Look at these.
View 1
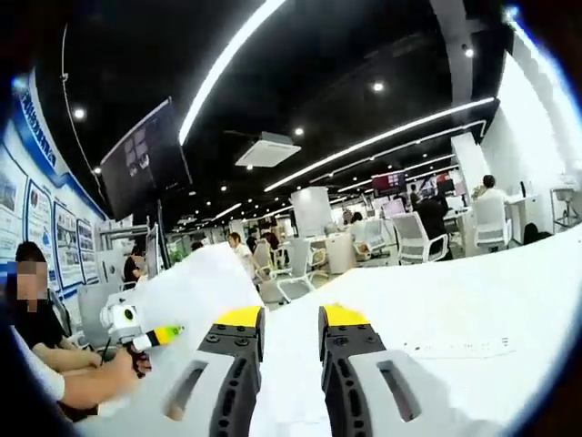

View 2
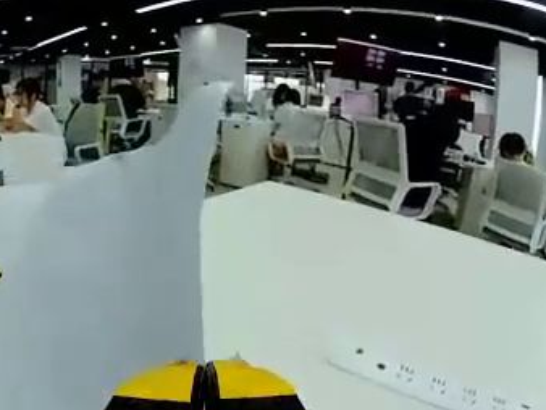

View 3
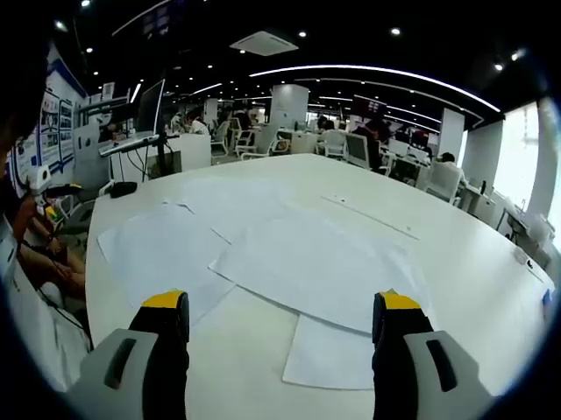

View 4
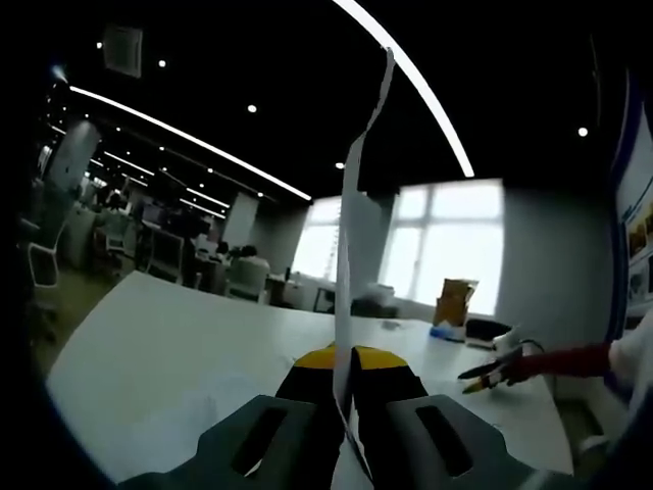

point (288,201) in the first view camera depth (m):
5.8
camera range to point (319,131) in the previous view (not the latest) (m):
3.7
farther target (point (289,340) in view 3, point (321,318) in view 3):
point (321,318) in view 3
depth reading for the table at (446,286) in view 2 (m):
0.5
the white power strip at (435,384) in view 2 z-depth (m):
0.3
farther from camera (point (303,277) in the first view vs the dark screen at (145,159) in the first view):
point (303,277) in the first view
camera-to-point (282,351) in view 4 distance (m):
0.5
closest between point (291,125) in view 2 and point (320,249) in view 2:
point (320,249) in view 2
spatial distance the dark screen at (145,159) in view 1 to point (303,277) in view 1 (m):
1.7
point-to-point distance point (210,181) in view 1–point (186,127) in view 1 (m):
2.8
